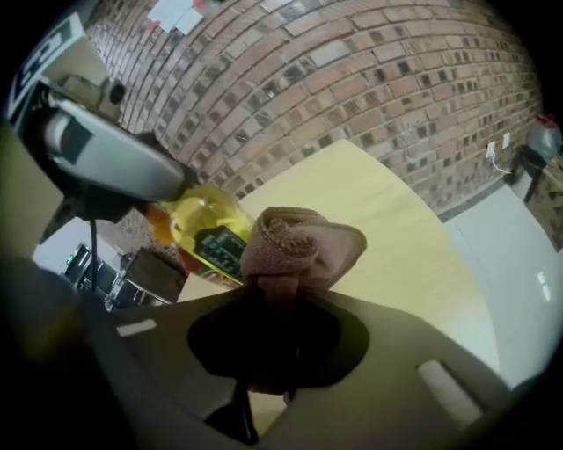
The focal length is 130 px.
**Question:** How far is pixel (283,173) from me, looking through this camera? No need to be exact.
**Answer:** approx. 19 inches

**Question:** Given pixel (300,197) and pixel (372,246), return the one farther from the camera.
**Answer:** pixel (300,197)

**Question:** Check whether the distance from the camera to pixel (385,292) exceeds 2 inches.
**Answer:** yes

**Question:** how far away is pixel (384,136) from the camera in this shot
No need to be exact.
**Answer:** approx. 14 inches

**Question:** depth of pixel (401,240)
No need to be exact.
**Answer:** approx. 4 inches

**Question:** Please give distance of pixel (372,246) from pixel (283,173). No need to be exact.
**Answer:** approx. 16 inches

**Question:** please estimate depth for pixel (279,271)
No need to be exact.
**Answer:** approx. 3 inches

